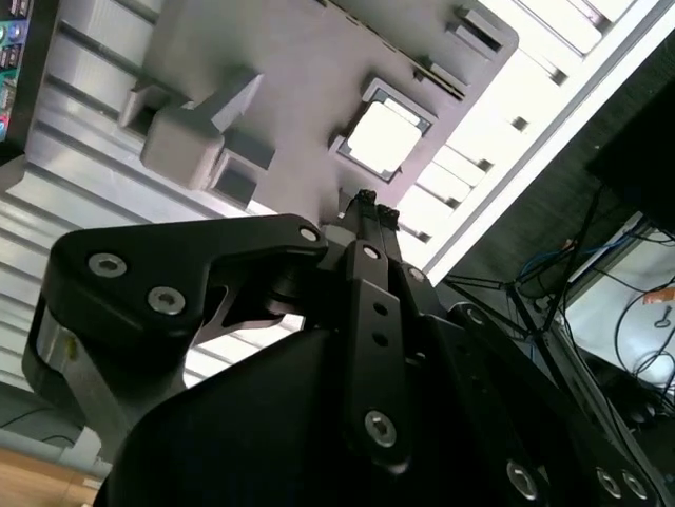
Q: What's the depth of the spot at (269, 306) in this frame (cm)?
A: 11.3
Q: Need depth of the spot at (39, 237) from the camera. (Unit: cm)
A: 38.0
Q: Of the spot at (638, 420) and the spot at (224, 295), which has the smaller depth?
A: spot at (224, 295)
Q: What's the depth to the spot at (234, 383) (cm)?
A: 6.8
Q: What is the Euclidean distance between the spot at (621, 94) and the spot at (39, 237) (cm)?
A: 132.0
